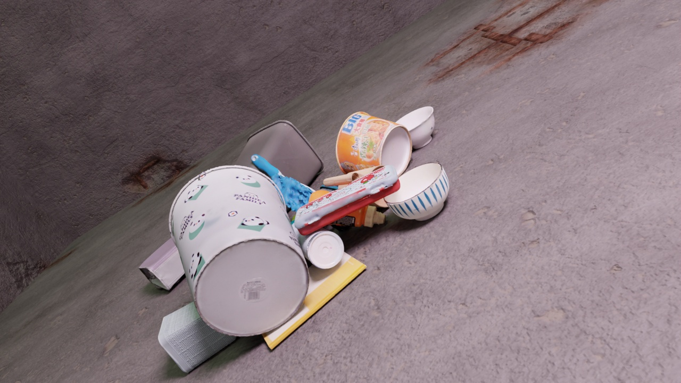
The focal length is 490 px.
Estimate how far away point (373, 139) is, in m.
1.016
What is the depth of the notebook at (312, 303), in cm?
86.4
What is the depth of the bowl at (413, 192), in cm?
85.9
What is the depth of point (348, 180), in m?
0.950
